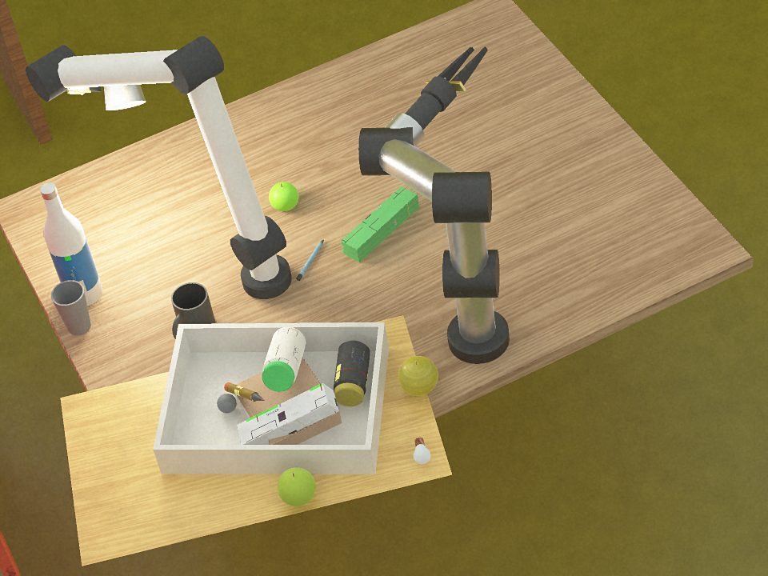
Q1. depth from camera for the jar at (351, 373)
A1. around 3.43 metres

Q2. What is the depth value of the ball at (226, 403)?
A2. around 3.45 metres

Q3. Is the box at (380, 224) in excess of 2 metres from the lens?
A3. yes

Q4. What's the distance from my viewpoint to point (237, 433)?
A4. around 3.45 metres

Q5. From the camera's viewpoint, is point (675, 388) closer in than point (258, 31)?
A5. yes

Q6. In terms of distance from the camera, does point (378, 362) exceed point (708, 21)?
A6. no

